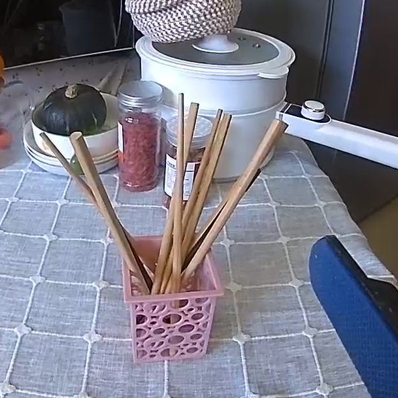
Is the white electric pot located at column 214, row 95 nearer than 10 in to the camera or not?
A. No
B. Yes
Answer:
A
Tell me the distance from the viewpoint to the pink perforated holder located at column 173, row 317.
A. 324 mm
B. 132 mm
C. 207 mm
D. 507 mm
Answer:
A
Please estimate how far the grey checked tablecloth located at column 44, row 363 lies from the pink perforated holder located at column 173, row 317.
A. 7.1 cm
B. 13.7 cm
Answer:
B
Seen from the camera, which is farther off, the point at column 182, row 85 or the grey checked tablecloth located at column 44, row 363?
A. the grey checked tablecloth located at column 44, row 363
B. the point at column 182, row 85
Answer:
B
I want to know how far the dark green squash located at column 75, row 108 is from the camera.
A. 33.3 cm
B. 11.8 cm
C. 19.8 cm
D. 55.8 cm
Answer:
D
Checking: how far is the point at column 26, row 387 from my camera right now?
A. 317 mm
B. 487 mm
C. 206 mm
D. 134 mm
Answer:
A
